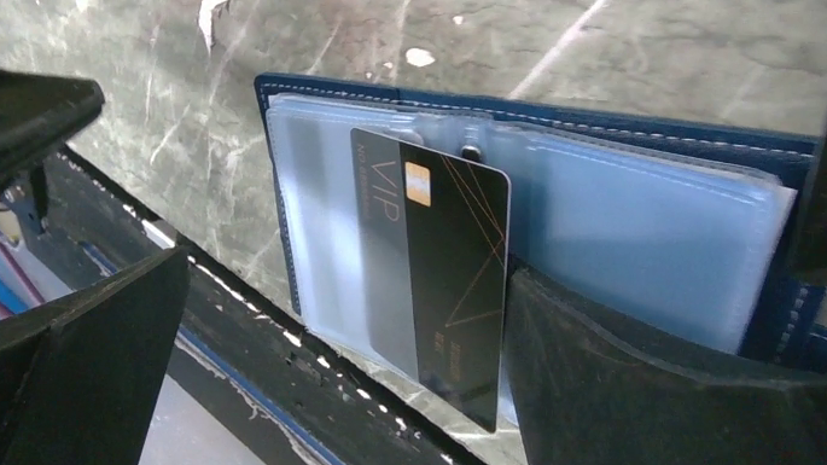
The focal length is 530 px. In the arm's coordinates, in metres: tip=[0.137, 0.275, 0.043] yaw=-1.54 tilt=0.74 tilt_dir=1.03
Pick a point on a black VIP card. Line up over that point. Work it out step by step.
Black VIP card: pixel (440, 271)
Spot straight below the gripper: (376, 232)
Gap right in the image ≈ 0.024 m
Gap up in the image ≈ -0.003 m
Image right, in the arm's axes = (cos(yaw), sin(yaw)) = (cos(-1.54), sin(-1.54)) = (0.031, -1.000)
Image up, in the arm's axes = (-sin(yaw), cos(yaw)) = (1.000, 0.031)
Move = gap right × image right + gap up × image up = 0.024 × (0.031, -1.000) + (-0.003) × (1.000, 0.031) = (-0.002, -0.024) m
Goal = tip + move = (0.137, 0.275) + (-0.002, -0.024) = (0.135, 0.251) m
Length of the move = √((-0.002)² + (-0.024)²) = 0.024 m
Lined up before the move (within 0.02 m)? 0.024 ≥ 0.02, so no
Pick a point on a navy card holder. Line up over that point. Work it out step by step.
Navy card holder: pixel (681, 132)
Spot straight below the gripper: (376, 232)
Gap right in the image ≈ 0.070 m
Gap up in the image ≈ 0.046 m
Image right, in the arm's axes = (cos(yaw), sin(yaw)) = (cos(-1.54), sin(-1.54)) = (0.031, -1.000)
Image up, in the arm's axes = (-sin(yaw), cos(yaw)) = (1.000, 0.031)
Move = gap right × image right + gap up × image up = 0.070 × (0.031, -1.000) + 0.046 × (1.000, 0.031) = (0.048, -0.069) m
Goal = tip + move = (0.137, 0.275) + (0.048, -0.069) = (0.185, 0.206) m
Length of the move = √(0.048² + (-0.069)²) = 0.084 m
Lined up before the move (within 0.02 m)? 0.084 ≥ 0.02, so no
